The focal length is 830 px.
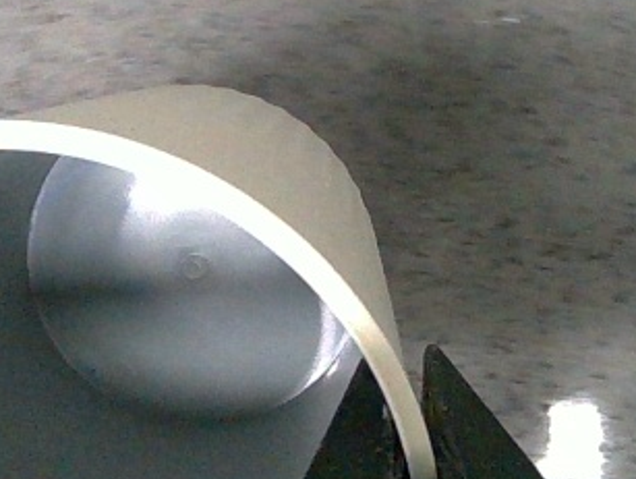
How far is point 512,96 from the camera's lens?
0.21 meters

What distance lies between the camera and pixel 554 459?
8.27 inches

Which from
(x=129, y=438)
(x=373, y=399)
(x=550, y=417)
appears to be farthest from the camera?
(x=550, y=417)

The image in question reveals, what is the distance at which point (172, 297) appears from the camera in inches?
6.58

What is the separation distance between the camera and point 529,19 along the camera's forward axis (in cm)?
20.7

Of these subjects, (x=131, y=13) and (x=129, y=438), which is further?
(x=131, y=13)

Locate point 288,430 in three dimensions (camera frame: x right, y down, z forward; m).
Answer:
(-0.006, 0.037, 0.164)

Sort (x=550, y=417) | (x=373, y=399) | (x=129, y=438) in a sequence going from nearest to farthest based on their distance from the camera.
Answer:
(x=373, y=399)
(x=129, y=438)
(x=550, y=417)

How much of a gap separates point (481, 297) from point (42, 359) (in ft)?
0.35

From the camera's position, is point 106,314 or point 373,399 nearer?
point 373,399

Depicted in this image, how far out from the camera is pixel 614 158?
205 millimetres

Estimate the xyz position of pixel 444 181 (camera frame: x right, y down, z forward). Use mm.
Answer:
(32, -15, 212)

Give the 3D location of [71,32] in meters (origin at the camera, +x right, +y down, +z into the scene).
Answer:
(-0.069, -0.058, 0.227)

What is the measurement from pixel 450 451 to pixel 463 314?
134mm

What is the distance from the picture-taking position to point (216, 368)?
17.0 centimetres

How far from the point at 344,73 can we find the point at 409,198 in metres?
0.04

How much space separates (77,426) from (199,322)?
30 millimetres

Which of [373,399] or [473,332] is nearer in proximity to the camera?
[373,399]

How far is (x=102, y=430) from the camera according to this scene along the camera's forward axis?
15.7 centimetres

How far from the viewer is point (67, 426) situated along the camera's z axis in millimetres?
152

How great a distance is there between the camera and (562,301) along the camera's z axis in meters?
0.21

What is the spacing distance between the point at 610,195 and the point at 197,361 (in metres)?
0.11

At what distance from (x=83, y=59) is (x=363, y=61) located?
7.8cm
